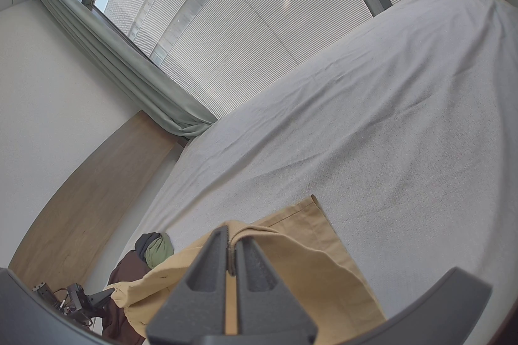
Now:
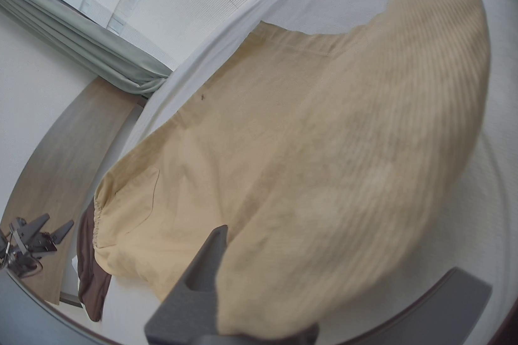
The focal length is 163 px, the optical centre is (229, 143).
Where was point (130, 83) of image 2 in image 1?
[173, 124]
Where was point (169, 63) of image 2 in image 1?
[213, 107]
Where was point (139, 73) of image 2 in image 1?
[182, 116]
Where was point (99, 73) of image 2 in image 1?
[143, 108]
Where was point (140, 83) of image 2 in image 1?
[182, 126]
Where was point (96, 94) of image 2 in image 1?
[138, 129]
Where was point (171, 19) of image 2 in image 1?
[221, 67]
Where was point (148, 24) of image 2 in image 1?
[197, 67]
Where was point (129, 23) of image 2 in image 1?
[178, 62]
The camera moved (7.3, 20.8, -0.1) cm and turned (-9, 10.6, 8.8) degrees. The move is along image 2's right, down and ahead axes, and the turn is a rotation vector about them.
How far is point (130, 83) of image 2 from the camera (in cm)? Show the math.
Match in image 1: (173, 124)
Lens distortion: too large to triangulate
Depth ≈ 104.8 cm
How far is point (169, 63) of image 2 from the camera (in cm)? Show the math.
Match in image 1: (213, 107)
Lens distortion: too large to triangulate
Depth ≈ 117.1 cm
